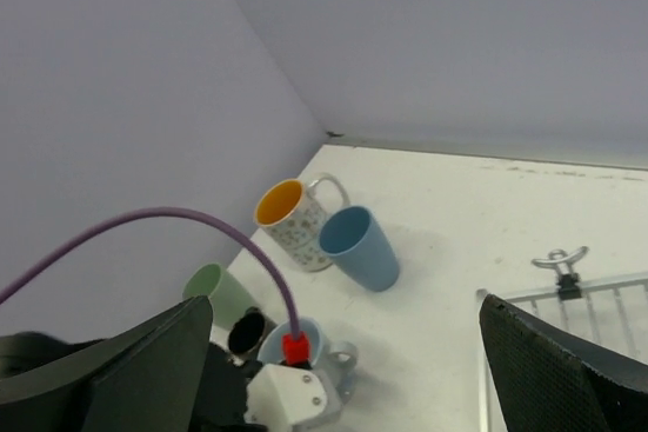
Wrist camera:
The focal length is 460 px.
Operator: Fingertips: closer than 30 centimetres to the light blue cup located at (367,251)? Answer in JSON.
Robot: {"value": false}
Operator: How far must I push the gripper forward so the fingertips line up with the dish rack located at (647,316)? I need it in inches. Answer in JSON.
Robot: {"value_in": 5.6}
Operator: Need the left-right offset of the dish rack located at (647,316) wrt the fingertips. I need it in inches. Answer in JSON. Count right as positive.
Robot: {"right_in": 11.2}
